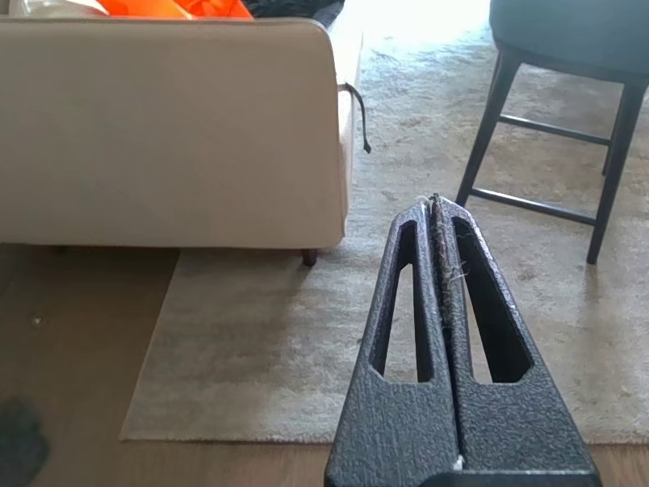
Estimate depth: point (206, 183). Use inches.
41.4 inches.
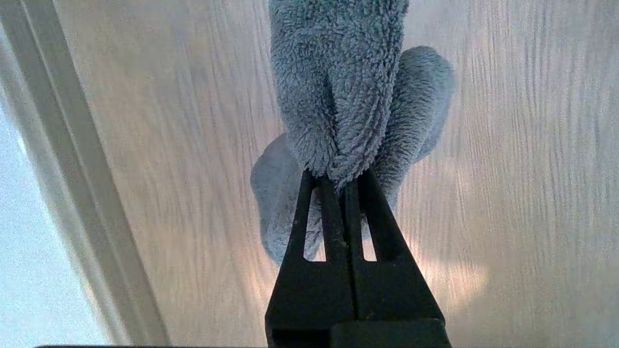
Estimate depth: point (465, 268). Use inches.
15.0 inches.
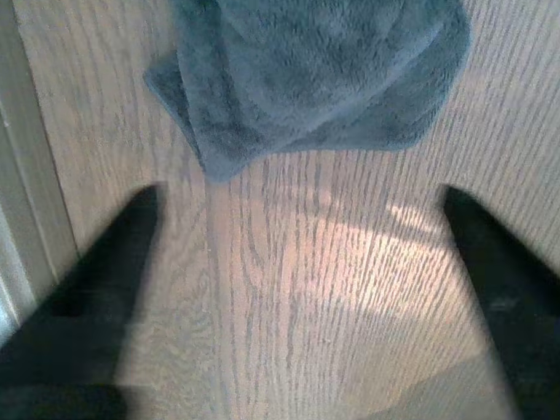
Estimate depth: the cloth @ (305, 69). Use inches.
8.1 inches.
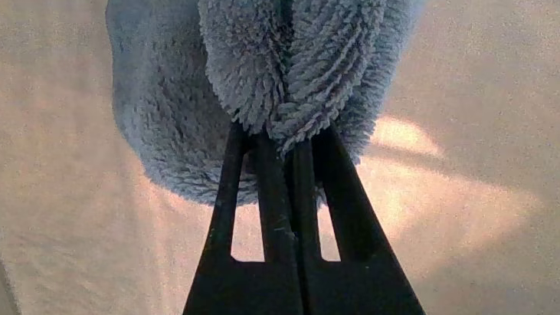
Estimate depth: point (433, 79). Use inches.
12.1 inches.
